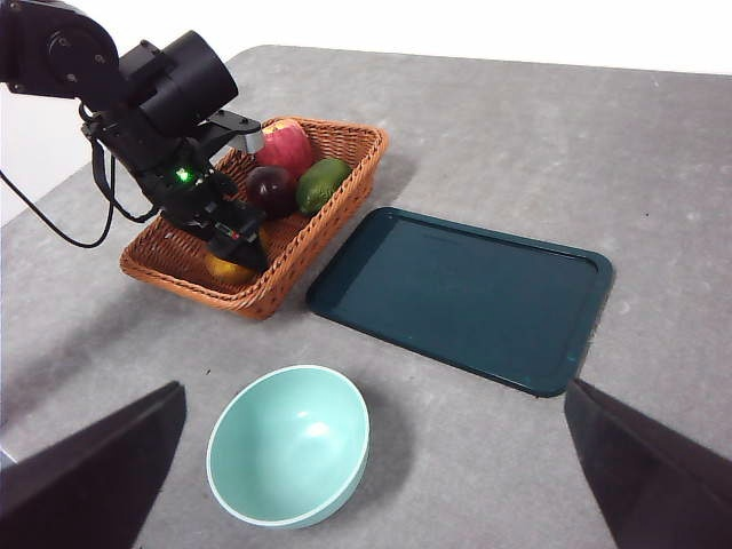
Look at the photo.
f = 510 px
Prompt: What depth does the camera see the flat dark tray near 463,297 at? Use centimetres. Leave out the unit.
Response: 48.7

Prompt: Which is farther from the spot the photo was taken from, the brown wicker basket near 300,246 or the dark purple fruit near 270,188?
Response: dark purple fruit

Prompt: For this image, determine the depth of the green fruit near 323,183. Use centimetres. Leave out the unit.
Response: 56.7

